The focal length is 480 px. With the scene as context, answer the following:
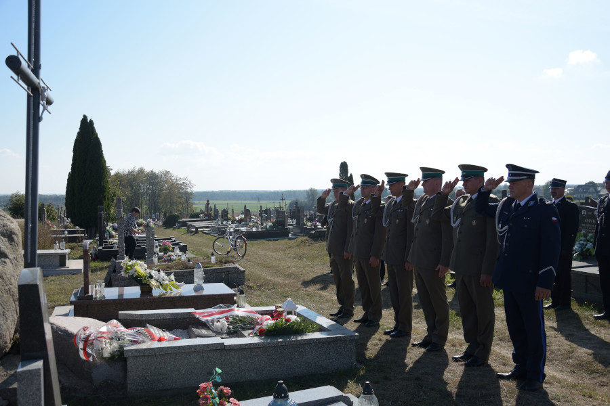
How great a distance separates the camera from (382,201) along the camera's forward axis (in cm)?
730

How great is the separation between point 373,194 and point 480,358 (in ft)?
9.23

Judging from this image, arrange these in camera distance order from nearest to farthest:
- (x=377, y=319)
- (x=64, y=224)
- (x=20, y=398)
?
(x=20, y=398), (x=377, y=319), (x=64, y=224)

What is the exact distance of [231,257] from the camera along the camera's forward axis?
611 inches

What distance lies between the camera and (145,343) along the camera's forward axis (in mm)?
4785

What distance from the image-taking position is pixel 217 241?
16.9 metres

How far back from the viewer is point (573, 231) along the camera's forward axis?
772 cm

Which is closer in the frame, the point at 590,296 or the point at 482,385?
the point at 482,385

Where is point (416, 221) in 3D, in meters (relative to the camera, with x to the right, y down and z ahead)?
(1.42, 0.24, 6.07)

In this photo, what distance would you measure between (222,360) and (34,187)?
7.71ft

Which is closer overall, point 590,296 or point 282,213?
point 590,296

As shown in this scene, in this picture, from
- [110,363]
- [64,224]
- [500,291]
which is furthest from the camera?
[64,224]

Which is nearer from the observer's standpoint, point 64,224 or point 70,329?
point 70,329

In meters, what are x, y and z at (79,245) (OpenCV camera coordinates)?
(-9.01, 1.69, 19.12)

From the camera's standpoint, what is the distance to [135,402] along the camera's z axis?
14.5 ft

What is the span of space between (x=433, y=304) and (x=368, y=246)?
5.14 feet

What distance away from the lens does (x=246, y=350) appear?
4.84 meters

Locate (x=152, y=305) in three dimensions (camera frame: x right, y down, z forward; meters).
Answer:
(-2.40, 1.62, 7.53)

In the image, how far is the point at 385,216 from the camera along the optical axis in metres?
6.78

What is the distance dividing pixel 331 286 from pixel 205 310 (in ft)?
14.9

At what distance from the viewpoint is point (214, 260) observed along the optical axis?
11.2m

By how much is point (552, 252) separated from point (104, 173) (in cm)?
2293

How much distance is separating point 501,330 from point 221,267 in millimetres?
6106
